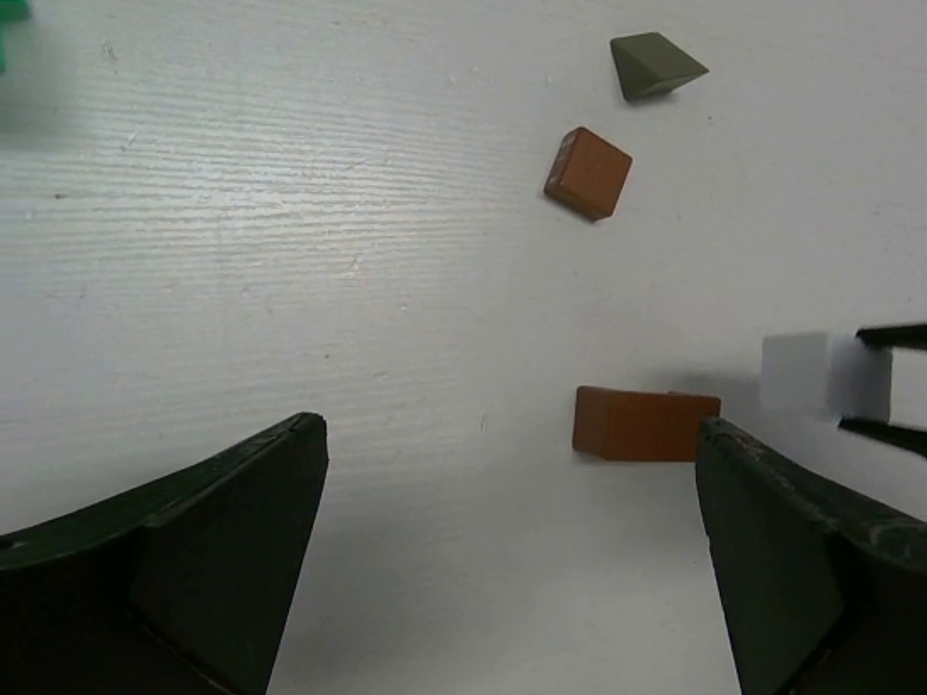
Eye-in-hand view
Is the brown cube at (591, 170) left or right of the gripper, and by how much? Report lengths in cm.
Right 3.0cm
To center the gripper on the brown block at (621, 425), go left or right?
Right
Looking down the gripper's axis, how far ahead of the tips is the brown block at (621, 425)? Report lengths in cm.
7.4cm
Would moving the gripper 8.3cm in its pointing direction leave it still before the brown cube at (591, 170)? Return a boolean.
True
